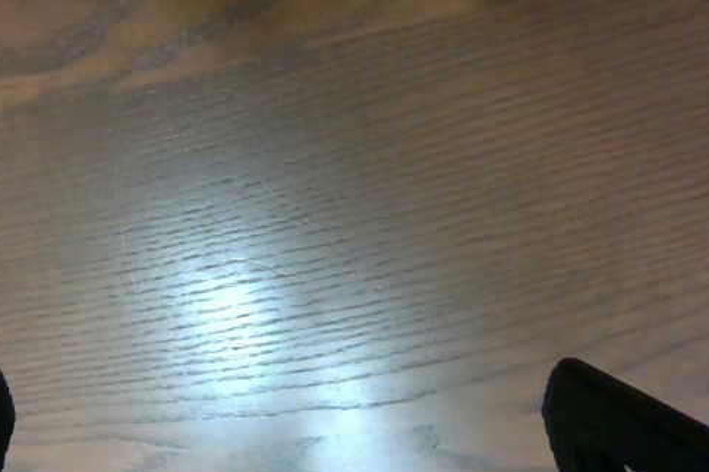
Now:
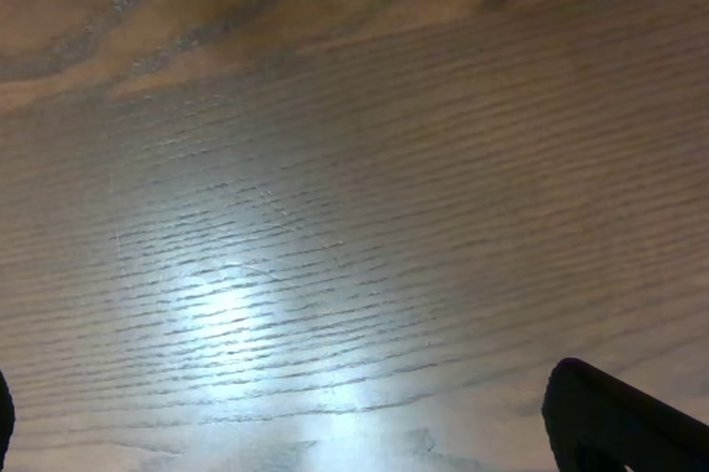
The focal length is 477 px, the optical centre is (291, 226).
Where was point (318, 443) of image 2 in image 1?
[323, 439]
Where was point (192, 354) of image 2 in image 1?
[197, 349]
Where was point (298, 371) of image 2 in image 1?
[302, 367]
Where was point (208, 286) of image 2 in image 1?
[213, 281]
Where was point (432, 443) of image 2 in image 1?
[437, 440]
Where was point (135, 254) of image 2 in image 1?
[140, 249]
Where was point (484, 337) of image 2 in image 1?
[490, 334]
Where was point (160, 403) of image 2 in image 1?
[165, 399]
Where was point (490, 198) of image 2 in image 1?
[496, 194]
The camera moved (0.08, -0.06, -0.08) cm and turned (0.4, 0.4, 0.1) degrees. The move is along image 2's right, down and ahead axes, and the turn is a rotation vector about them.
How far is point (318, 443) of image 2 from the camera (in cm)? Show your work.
Match in image 1: (323, 439)
Lens distortion: small
Without the rotation = (323, 439) rotated by (-0.4, -0.4, -0.1) degrees = (320, 443)
Shift in x = 320 - 318 = 2 px, too small to triangulate
Estimated depth ≈ 23.8 cm
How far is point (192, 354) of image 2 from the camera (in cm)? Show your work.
Match in image 1: (197, 349)
Lens distortion: small
Without the rotation = (197, 349) rotated by (-0.4, -0.4, -0.1) degrees = (194, 353)
Shift in x = 194 - 192 = 2 px, too small to triangulate
Estimated depth ≈ 22.6 cm
